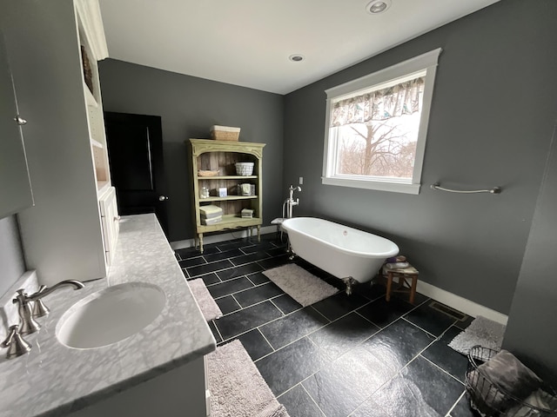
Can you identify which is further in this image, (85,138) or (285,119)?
(285,119)

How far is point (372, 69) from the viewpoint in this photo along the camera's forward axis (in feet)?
8.82

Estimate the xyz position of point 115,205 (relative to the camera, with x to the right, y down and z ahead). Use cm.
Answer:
(-124, -2, 172)

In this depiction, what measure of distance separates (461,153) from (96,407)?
278 cm

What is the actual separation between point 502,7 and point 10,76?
9.93ft

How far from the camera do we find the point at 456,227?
2.11 meters

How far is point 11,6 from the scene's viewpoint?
0.81 metres

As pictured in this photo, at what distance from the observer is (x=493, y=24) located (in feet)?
5.91

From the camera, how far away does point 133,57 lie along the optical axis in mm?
2779

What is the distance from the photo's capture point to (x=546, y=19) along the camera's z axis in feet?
5.19

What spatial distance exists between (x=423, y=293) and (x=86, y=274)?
288 cm

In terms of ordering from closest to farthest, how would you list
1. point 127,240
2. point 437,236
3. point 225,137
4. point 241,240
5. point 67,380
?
point 67,380
point 127,240
point 437,236
point 225,137
point 241,240

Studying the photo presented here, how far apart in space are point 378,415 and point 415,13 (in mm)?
2943

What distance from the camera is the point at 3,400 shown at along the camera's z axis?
0.53 metres

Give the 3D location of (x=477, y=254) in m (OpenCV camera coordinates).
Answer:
(1.76, 0.41, 2.00)

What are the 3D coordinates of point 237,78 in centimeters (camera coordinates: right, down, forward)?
(-62, -197, 341)

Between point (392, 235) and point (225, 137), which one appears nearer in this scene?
point (392, 235)

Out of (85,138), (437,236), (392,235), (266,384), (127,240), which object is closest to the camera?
(85,138)

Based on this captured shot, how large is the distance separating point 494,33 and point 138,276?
3057 millimetres

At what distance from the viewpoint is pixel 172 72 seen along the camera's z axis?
10.5ft

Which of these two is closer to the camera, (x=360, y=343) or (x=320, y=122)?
(x=360, y=343)

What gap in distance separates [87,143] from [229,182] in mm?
2966

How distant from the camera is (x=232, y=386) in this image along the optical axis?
1.40 metres
